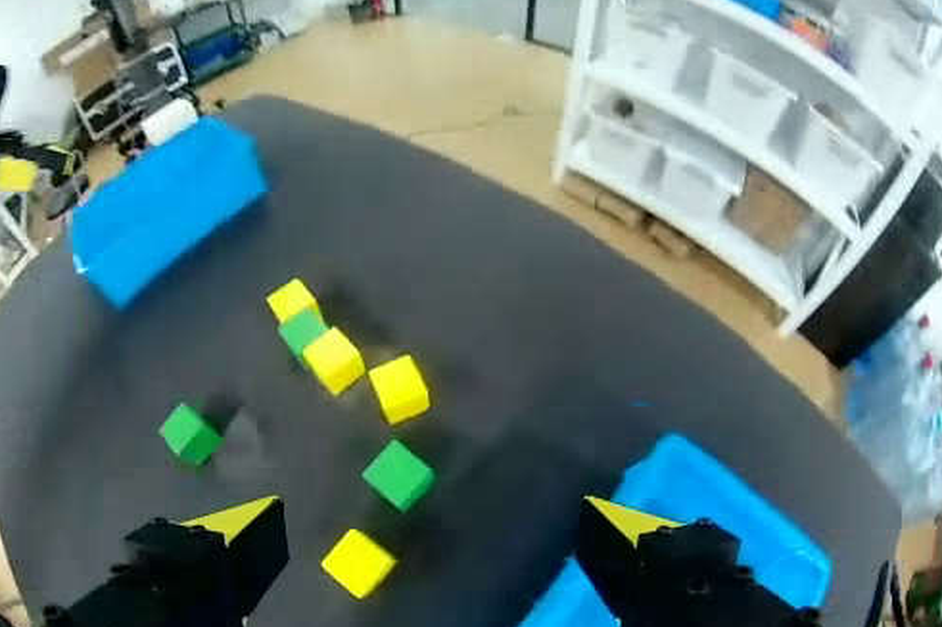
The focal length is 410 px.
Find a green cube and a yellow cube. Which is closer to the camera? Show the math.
Green cube: pixel (398, 472), depth: about 22.8 cm
Yellow cube: pixel (359, 562), depth: about 20.1 cm
Compare the depths: 20.1 < 22.8
Closer to the camera: yellow cube
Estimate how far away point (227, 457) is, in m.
0.260
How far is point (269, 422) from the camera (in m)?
0.273
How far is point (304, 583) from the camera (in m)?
0.221
